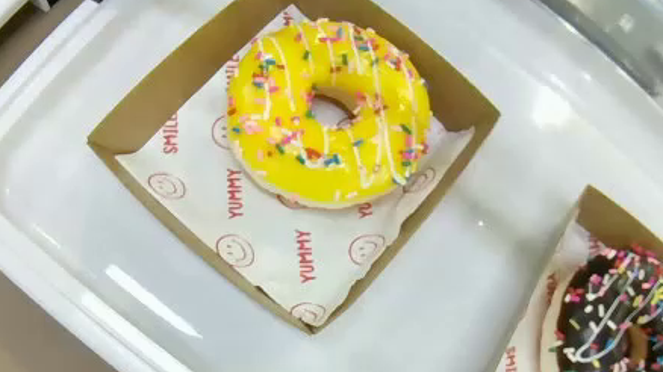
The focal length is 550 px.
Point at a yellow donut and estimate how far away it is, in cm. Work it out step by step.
Position in the image: (321, 165)
Opposite edges: (229, 100), (426, 128)
Size in the image = sqrt((426 - 229)^2 + (128 - 100)^2) = 199 px
Actual size ≈ 8.9 cm
Depth = focal length * actual size / size in the image = 550 * 8.9 / 199 = 24.6 cm
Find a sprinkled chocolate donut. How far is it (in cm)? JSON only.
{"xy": [621, 337], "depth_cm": 22.5}
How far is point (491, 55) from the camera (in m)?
0.282
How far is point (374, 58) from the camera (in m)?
0.237
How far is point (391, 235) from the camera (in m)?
0.240
